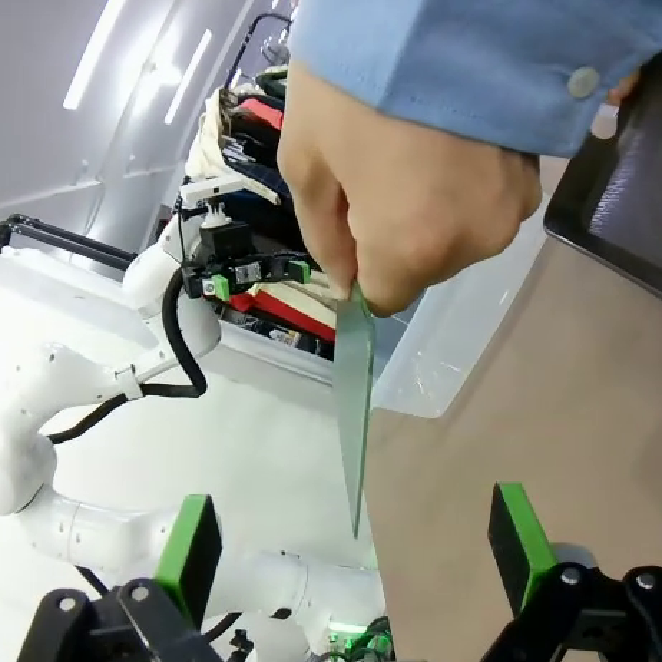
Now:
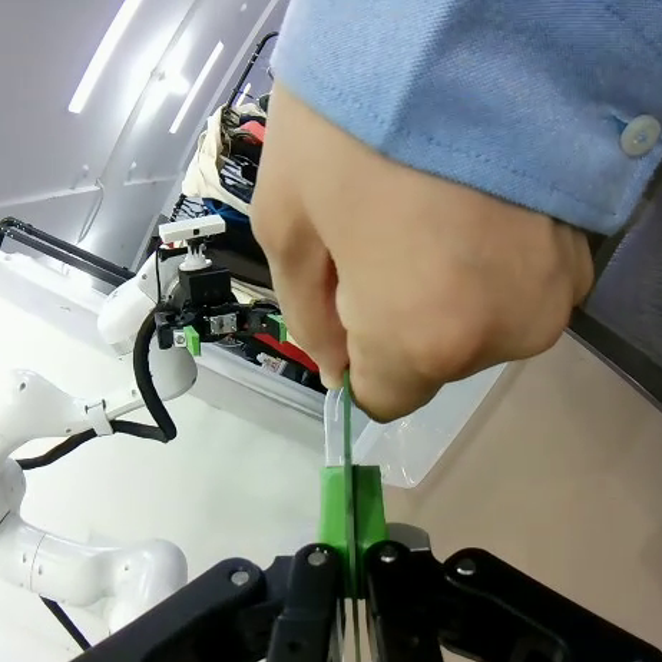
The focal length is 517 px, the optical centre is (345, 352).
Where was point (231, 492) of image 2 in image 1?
[255, 465]
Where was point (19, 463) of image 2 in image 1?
[49, 438]
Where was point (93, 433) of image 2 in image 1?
[124, 398]
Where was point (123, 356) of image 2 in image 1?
[150, 319]
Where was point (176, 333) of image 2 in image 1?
[206, 281]
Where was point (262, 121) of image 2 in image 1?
[263, 97]
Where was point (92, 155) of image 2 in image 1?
[90, 150]
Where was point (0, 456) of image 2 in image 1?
[32, 429]
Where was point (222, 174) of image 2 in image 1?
[225, 153]
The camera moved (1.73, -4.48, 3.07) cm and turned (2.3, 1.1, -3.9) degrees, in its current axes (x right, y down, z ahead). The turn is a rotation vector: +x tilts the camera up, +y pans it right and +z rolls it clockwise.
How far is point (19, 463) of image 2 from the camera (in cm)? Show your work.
Match in image 1: (49, 438)
Lens distortion: too large to triangulate
Depth by eye ≈ 77.0 cm
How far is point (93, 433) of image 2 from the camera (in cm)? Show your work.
Match in image 1: (124, 398)
Lens distortion: too large to triangulate
Depth by eye ≈ 72.3 cm
